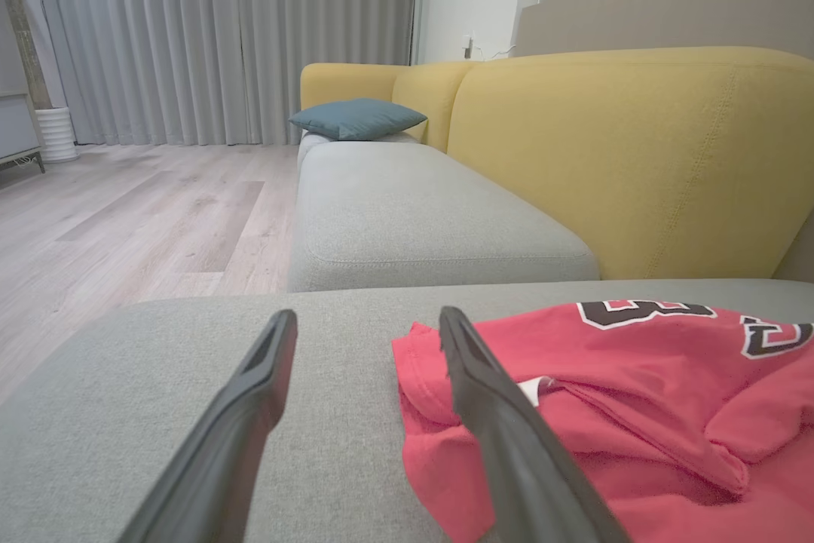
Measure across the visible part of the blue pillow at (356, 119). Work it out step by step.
Real span ~ 61.2 cm
Endpoints: (293, 124), (423, 115)
Span in the image = sqrt((423 - 293)**2 + (124 - 115)**2) = 130 px
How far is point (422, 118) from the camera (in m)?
1.72
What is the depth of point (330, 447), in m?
0.24
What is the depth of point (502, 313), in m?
0.40
